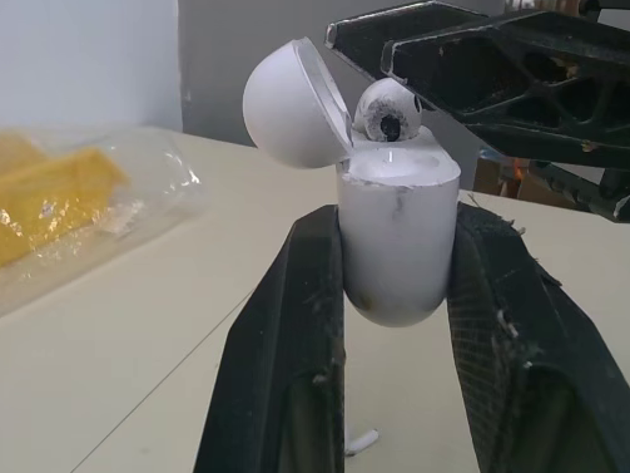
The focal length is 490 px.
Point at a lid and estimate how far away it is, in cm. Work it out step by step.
Pixel: (297, 121)
Opposite edges: (267, 58), (320, 166)
Apparent size = √((320 - 267)² + (166 - 58)²) = 120 px
True size ≈ 2.0 cm
Depth = focal length · true size / apparent size = 490 · 2.0 / 120 = 8.2 cm
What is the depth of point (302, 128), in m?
0.078
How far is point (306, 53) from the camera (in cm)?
8.1
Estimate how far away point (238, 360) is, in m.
0.061
